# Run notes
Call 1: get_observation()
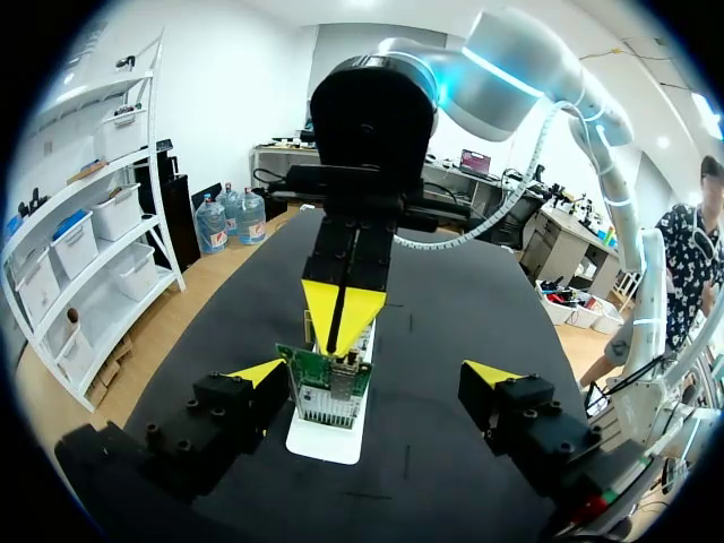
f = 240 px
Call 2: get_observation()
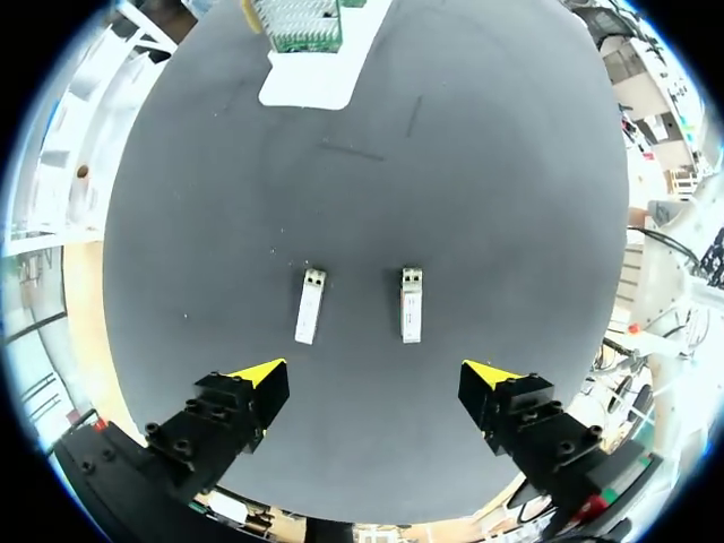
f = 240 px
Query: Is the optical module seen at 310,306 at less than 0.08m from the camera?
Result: nope
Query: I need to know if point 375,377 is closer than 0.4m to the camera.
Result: yep
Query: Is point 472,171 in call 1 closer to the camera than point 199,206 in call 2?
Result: nope
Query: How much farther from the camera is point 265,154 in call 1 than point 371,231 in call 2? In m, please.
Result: 2.31
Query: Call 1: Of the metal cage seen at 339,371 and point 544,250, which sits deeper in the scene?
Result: point 544,250
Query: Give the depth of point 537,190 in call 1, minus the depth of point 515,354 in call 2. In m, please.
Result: 1.44
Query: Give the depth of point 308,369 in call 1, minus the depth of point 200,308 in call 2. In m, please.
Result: -0.03
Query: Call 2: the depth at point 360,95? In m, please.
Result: 0.15
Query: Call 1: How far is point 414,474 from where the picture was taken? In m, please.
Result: 0.19
